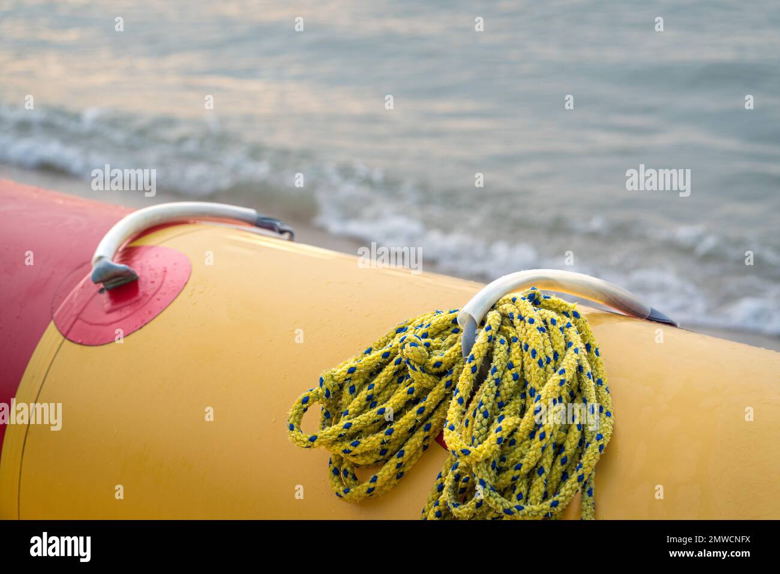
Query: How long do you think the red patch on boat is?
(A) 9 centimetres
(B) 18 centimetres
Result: B
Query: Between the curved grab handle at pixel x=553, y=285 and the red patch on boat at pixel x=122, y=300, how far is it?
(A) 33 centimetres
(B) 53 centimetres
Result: B
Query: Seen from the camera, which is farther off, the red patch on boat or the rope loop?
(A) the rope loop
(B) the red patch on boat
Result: B
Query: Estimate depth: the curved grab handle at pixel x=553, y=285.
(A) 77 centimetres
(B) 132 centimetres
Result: B
